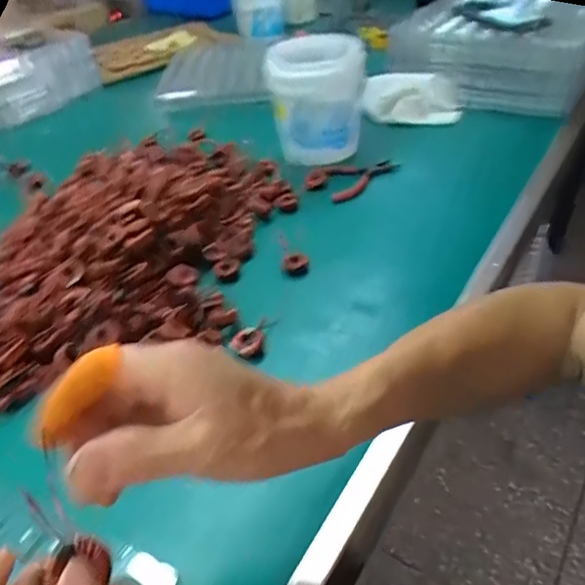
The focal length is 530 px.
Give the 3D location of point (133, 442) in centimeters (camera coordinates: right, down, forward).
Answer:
(-6.7, 6.3, 22.5)

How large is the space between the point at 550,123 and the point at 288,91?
0.450 m

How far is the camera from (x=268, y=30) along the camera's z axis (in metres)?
1.088

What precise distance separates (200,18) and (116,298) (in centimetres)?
99.1

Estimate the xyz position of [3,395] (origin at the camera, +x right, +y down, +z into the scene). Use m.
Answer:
(-0.236, 0.084, 0.435)

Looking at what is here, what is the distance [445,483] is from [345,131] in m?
0.764

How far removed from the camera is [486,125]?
0.835m

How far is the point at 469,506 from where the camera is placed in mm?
1076

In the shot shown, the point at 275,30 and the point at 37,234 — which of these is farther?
the point at 275,30

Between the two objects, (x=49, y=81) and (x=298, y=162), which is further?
(x=49, y=81)

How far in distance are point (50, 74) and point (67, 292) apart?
2.396 feet

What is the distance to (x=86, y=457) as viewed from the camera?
0.218 metres

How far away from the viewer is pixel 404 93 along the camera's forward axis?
31.70 inches

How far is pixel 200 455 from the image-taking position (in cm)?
23.2

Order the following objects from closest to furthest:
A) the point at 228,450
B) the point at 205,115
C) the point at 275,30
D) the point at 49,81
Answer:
the point at 228,450 → the point at 205,115 → the point at 49,81 → the point at 275,30

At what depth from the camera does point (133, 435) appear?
226 mm

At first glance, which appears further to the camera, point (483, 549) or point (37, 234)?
point (483, 549)

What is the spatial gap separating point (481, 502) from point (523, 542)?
0.101 meters

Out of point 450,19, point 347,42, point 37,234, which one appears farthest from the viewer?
point 450,19

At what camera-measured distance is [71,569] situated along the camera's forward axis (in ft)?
0.693

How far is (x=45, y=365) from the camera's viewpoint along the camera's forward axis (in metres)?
0.442

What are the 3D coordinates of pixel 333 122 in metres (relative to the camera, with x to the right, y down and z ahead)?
(0.054, -0.222, 0.693)

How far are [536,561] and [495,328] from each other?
35.05 inches
